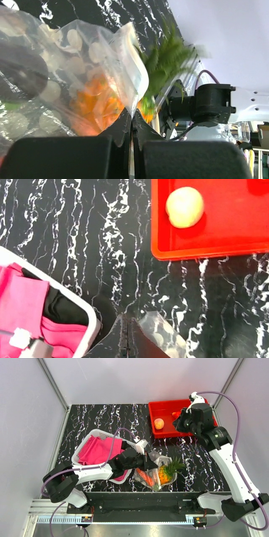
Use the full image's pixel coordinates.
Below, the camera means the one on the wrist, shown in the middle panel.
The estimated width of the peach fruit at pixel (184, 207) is 0.069 meters.
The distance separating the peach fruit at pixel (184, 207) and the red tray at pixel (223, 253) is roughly 0.117 meters.
